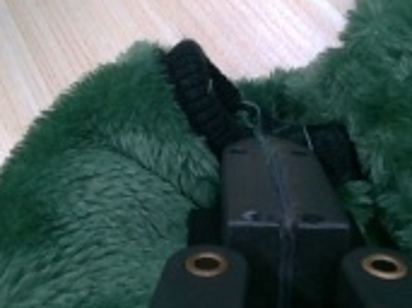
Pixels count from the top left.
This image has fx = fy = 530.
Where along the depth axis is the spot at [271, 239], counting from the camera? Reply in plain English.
I'd say 7.5 cm.

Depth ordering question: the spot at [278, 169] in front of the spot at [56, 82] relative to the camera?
yes

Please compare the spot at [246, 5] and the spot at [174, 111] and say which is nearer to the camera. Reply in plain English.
The spot at [174, 111], I think.

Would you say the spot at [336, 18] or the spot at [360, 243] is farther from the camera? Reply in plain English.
I'd go with the spot at [336, 18].

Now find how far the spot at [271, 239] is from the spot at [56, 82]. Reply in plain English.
Around 10.2 cm, point to point.

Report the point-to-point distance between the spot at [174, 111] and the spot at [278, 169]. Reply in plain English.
Straight line: 2.5 cm.

